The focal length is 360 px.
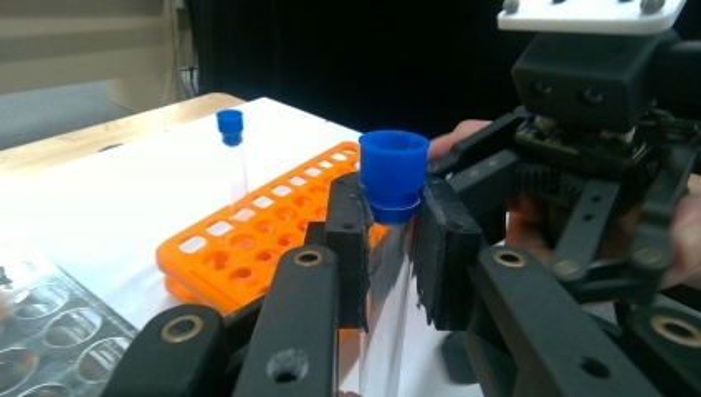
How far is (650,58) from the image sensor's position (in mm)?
124

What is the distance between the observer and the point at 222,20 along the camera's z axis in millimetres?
1296

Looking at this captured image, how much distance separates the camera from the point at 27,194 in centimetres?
31.5

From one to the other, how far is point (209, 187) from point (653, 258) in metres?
0.355

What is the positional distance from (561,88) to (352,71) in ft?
3.663

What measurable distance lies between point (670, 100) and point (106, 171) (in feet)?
1.424

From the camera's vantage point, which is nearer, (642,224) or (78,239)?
(642,224)

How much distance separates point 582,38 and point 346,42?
3.690ft

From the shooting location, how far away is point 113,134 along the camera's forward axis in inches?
18.30

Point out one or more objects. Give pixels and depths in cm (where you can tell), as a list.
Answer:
- blue cap [394,174]: 9.0 cm
- glass tube [389,290]

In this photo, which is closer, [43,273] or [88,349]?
[88,349]

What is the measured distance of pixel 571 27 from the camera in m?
0.135

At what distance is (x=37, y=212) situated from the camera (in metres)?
0.299

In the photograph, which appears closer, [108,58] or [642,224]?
[642,224]

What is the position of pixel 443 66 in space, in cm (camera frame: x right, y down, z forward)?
(27.1, -38.0, 103.4)

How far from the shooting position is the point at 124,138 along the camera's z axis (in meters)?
0.461

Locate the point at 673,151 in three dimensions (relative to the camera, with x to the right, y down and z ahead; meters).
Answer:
(0.122, -0.018, 0.135)

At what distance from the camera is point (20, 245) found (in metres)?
0.180
